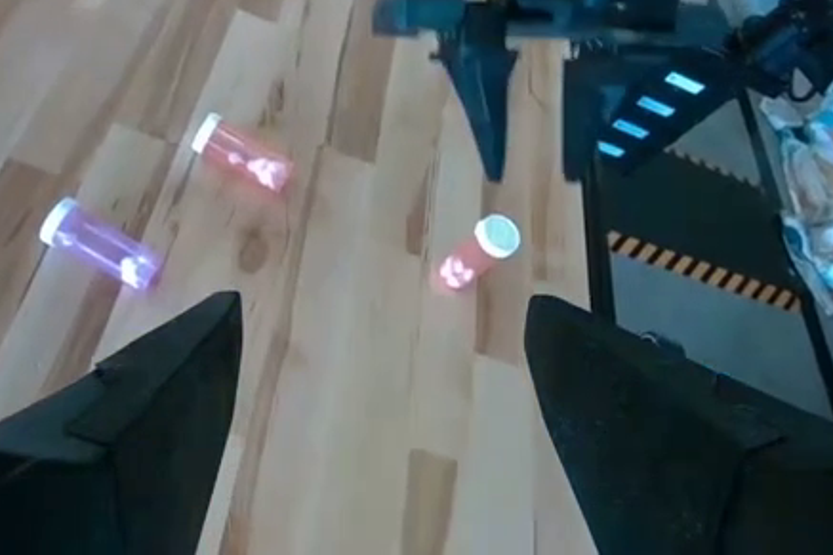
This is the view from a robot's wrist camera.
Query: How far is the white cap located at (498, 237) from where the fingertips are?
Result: approximately 282 mm
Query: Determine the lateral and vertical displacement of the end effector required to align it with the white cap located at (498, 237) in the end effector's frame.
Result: right by 86 mm and down by 85 mm
